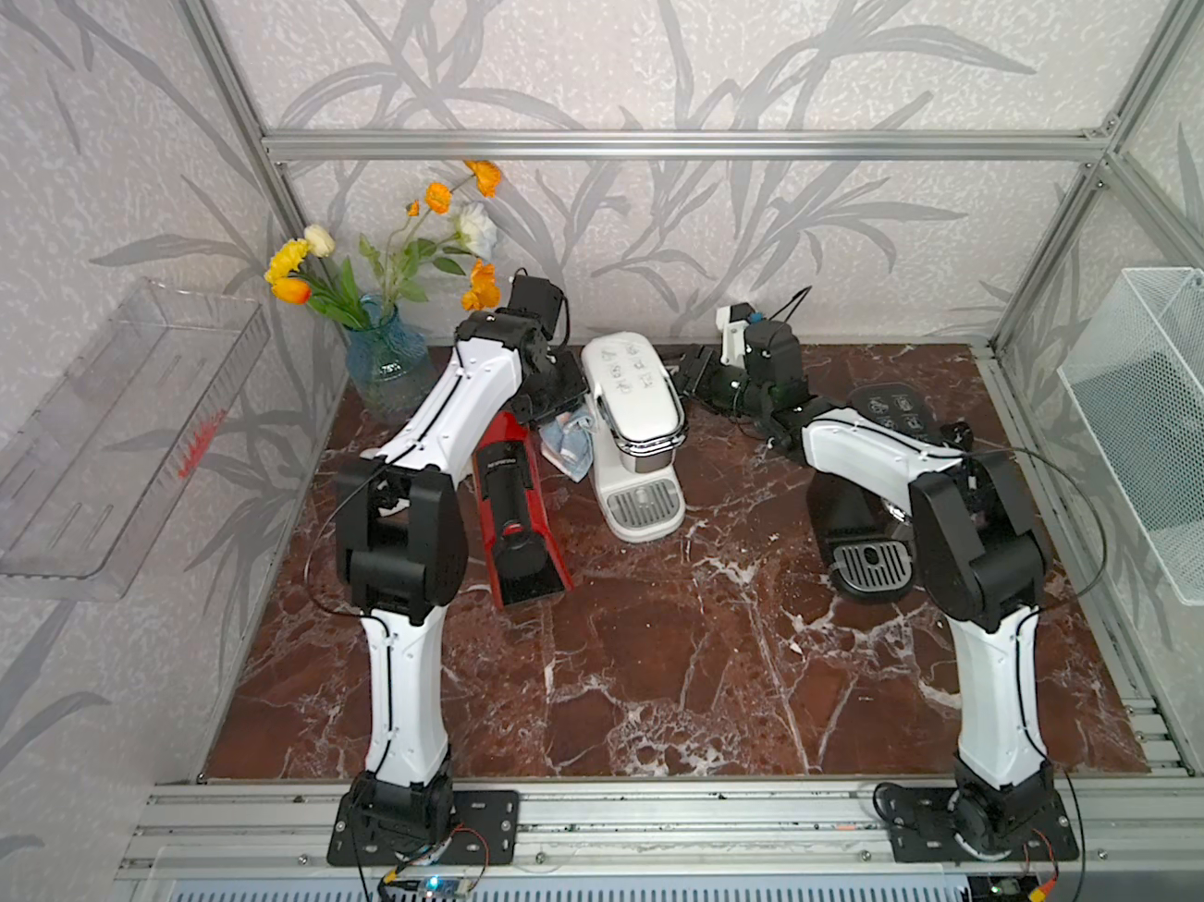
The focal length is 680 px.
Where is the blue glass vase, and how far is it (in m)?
(377, 354), 1.051 m
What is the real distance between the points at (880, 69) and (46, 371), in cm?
101.2
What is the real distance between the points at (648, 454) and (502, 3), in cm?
58.7
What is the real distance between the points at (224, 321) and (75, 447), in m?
0.269
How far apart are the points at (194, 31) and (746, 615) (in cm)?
100.7
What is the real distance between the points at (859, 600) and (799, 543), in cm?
11.1
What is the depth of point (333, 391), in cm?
121.9
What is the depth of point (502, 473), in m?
0.829
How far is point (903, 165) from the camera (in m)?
1.019
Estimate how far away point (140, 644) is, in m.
0.771
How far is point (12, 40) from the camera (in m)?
0.610
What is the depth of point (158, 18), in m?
0.791
